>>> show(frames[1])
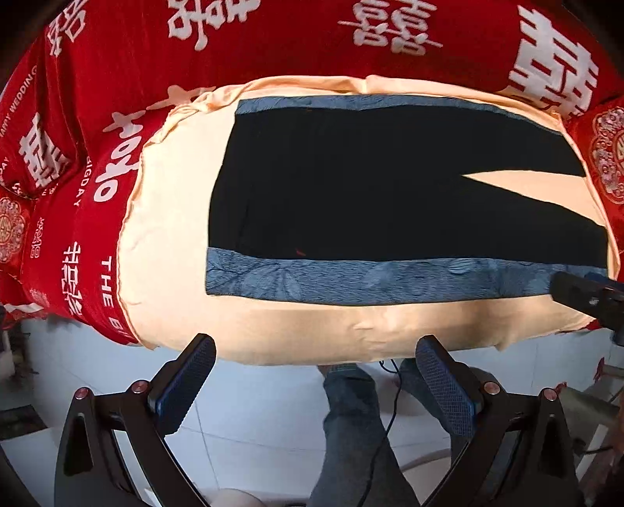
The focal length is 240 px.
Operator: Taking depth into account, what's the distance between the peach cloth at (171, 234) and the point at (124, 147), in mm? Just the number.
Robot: 391
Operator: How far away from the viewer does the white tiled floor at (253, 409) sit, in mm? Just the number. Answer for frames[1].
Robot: 818
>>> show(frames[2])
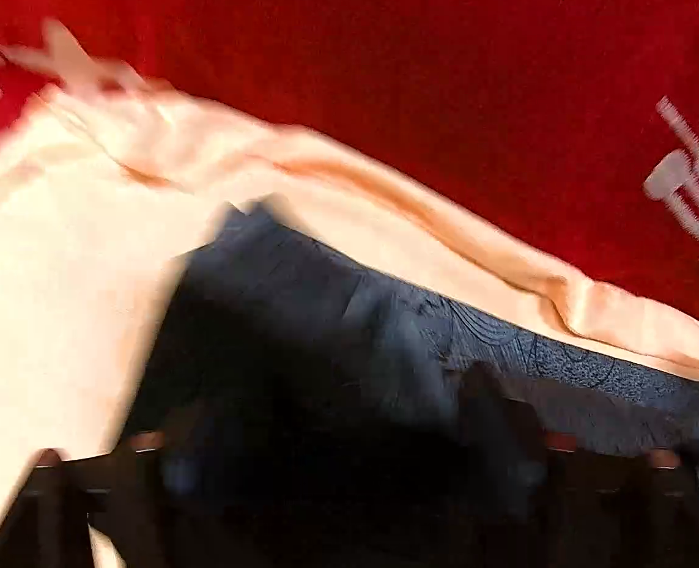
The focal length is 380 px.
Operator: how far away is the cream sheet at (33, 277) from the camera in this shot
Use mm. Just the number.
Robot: 167
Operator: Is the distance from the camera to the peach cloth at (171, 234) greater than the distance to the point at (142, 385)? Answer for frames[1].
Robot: yes
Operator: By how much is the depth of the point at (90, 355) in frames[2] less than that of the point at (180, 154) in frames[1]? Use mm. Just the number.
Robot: 210
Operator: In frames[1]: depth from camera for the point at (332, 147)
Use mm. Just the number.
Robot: 334
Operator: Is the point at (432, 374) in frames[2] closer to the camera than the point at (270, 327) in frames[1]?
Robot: yes
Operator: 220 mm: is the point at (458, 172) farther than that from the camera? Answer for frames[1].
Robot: yes
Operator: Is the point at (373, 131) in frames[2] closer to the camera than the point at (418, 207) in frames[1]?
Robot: yes
